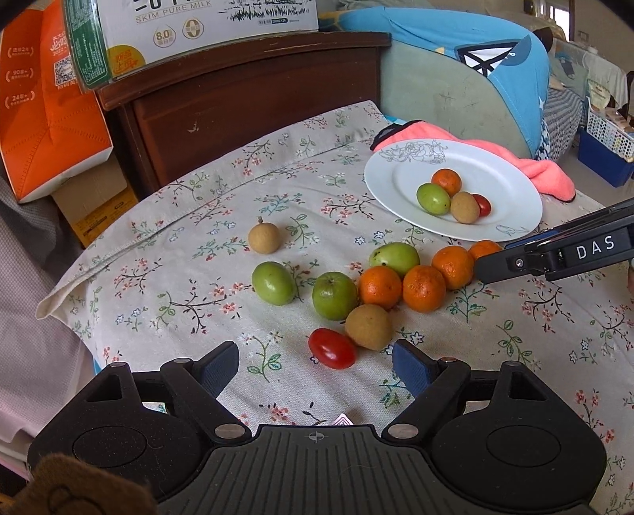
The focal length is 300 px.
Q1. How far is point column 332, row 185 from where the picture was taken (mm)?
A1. Estimated at 314 mm.

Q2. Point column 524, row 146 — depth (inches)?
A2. It's roughly 14.2 in from the lens.

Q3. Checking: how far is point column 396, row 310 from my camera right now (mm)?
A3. It's roughly 196 mm from the lens.

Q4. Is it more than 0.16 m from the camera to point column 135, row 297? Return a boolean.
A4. true

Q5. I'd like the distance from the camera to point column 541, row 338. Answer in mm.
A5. It's 164 mm away.

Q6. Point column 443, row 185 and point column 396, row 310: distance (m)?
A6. Somewhere around 0.147 m.

